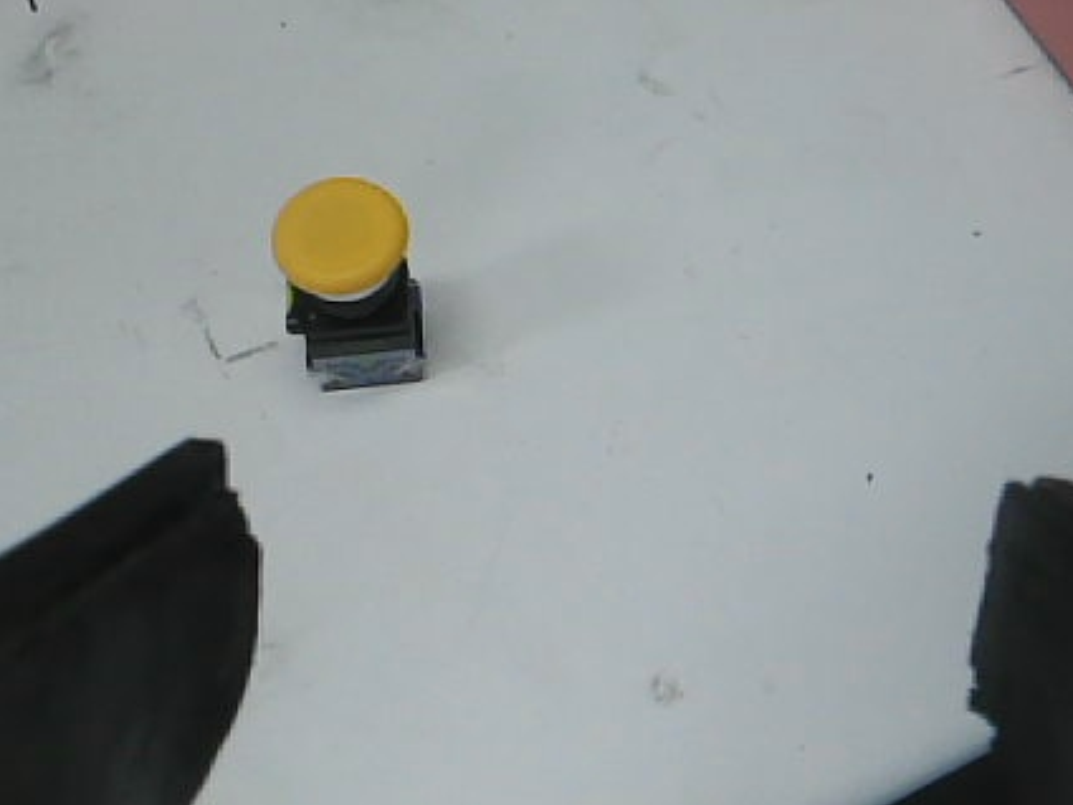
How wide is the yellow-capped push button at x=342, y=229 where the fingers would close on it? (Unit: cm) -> 3.7 cm
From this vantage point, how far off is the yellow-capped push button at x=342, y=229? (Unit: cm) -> 34.8 cm
